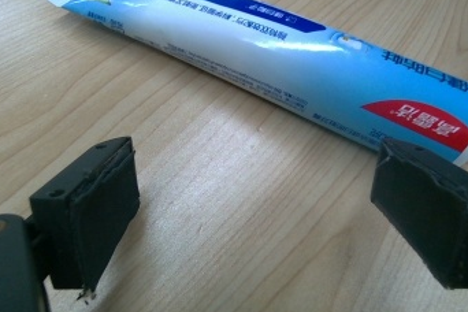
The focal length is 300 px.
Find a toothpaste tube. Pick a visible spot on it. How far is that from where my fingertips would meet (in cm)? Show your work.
Where the fingertips would meet: at (263, 162), depth ~ 11.2 cm
Toothpaste tube: at (370, 93), depth ~ 11.0 cm
Ahead = object depth - fingertip depth = 11.0 - 11.2 = -0.2 cm
Right of the fingertips ~ 4.0 cm
Down from the fingertips ~ -2.6 cm
Distance = sqrt(ahead**2 + right**2 + down**2) = sqrt((-0.2)**2 + 4.0**2 + (-2.6)**2) = 4.8 cm
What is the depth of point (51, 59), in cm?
13.6
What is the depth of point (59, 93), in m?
0.128
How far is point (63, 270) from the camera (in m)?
0.066
